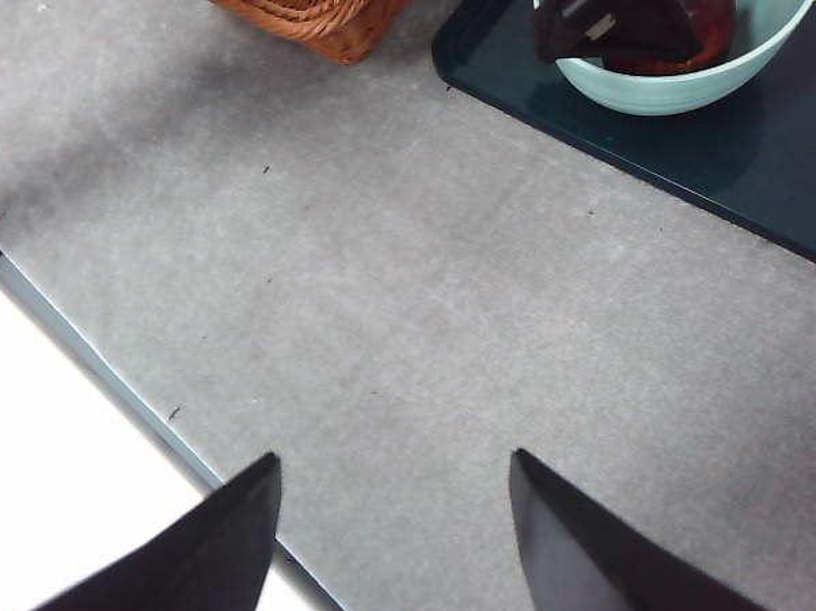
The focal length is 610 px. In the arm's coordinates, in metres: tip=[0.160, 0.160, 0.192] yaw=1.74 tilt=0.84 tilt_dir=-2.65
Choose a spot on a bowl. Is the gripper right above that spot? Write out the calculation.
Bowl: pixel (665, 88)
Where the gripper would land: (518, 538)
Error right in the picture ≈ 0.084 m
Error up in the picture ≈ 0.178 m
Picture right, in the arm's axes = (cos(yaw), sin(yaw)) = (cos(1.74), sin(1.74)) = (-0.168, 0.986)
Picture up, in the arm's axes = (-sin(yaw), cos(yaw)) = (-0.986, -0.168)
Move = error right × picture right + error up × picture up = 0.084 × (-0.168, 0.986) + 0.178 × (-0.986, -0.168) = (-0.190, 0.053) m
New position = tip + move = (0.160, 0.160) + (-0.190, 0.053) = (-0.030, 0.213) m
Distance to move = √((-0.190)² + 0.053²) = 0.197 m
Lined up (within 0.02 m)? 0.197 ≥ 0.02, so no
